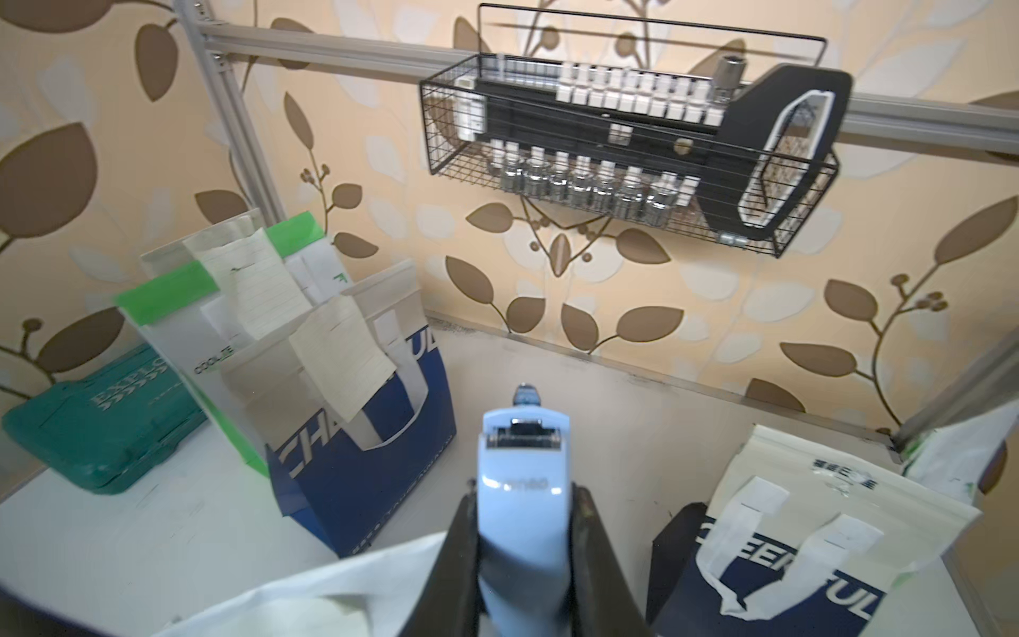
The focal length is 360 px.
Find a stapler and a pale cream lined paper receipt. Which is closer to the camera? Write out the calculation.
Stapler: pixel (525, 562), depth ≈ 8.5 cm
Pale cream lined paper receipt: pixel (348, 368), depth ≈ 34.9 cm
Depths: 8.5 < 34.9
Answer: stapler
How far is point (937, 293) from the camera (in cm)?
47.9
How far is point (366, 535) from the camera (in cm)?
41.2
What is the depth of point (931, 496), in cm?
21.4
